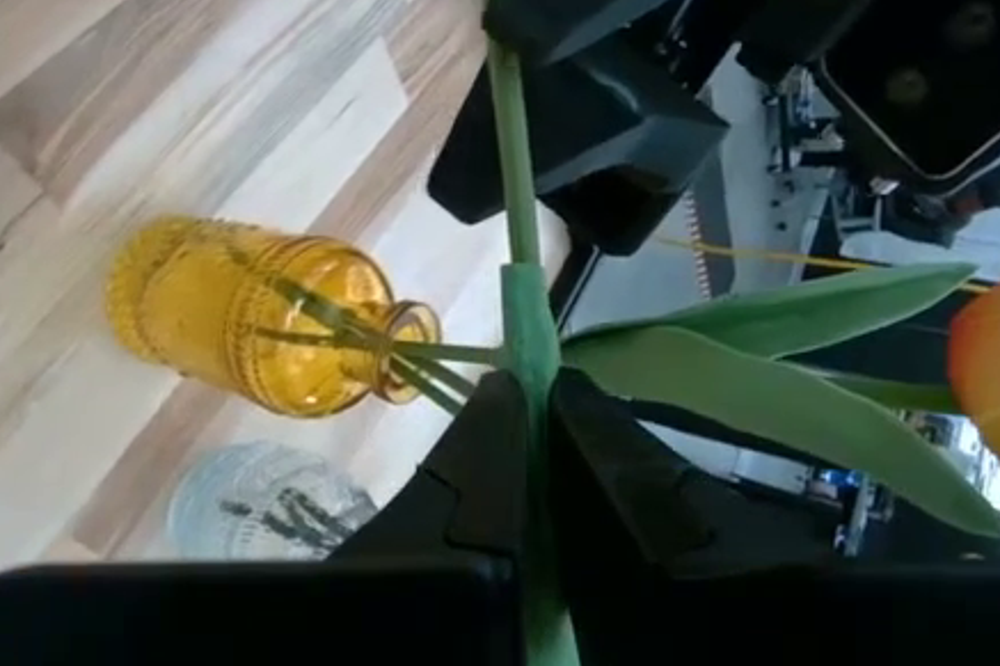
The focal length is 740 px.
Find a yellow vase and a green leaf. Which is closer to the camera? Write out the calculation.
Yellow vase: at (232, 291), depth: about 25.0 cm
Green leaf: at (653, 365), depth: about 15.9 cm
Depths: 15.9 < 25.0
Answer: green leaf
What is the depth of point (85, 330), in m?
0.281
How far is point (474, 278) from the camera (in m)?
0.509
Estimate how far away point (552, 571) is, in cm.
9.0
